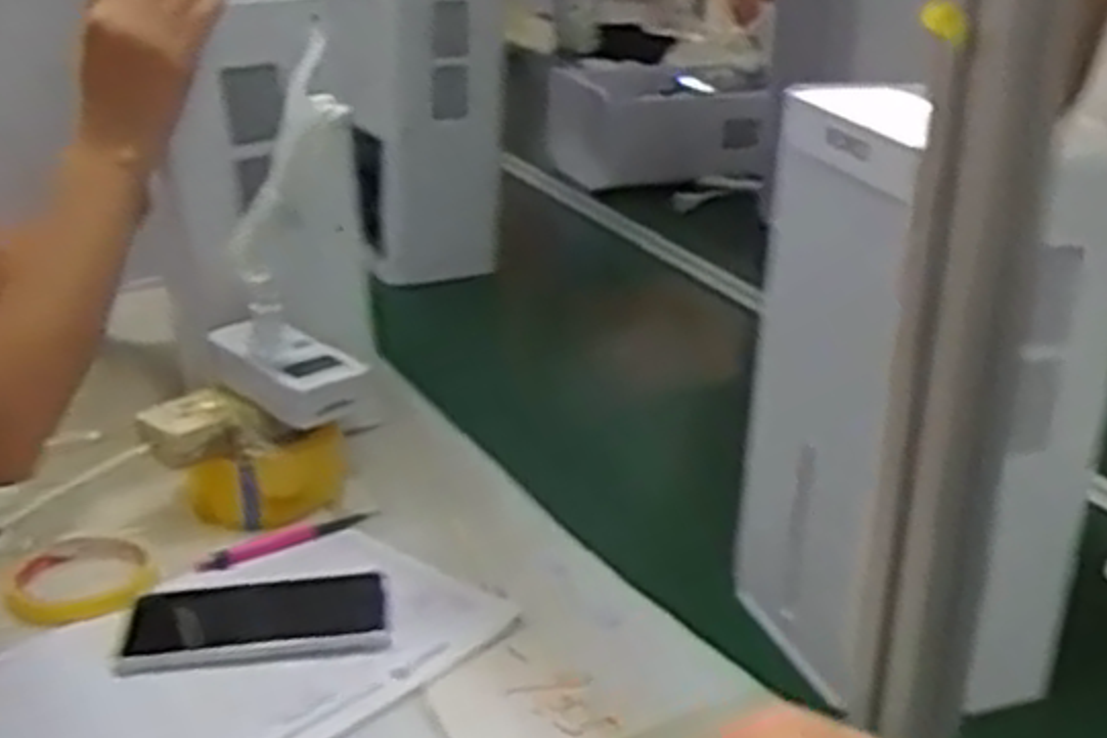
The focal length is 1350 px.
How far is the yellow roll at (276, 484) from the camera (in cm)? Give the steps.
Edge pixels: (191, 506), (346, 463)
Actual size ≈ 12.1 cm
Size in pixels = √((346 - 191)² + (506 - 463)²) = 161 px
Depth = focal length · actual size / size in pixels = 1350 · 12.1 / 161 = 101.5 cm
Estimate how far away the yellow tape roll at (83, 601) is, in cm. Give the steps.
Edge pixels: (3, 602), (150, 557)
Actual size ≈ 10.2 cm
Size in pixels = √((150 - 3)² + (602 - 557)²) = 154 px
Depth = focal length · actual size / size in pixels = 1350 · 10.2 / 154 = 89.4 cm
